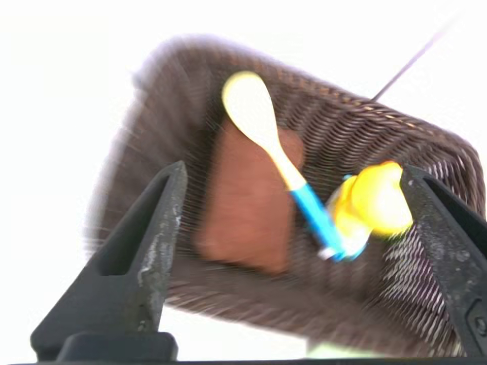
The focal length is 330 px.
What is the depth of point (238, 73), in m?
0.290
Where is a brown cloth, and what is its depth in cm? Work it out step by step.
Position in the image: (247, 226)
Opposite edges: (239, 265), (262, 149)
Size in the image = √((262 − 239)² + (265 − 149)²) = 118 px
True size ≈ 10.3 cm
Distance from the camera = focal length × true size ÷ size in the image = 330 × 10.3 ÷ 118 = 28.8 cm
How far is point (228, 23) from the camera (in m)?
0.275
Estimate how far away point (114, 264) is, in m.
0.079
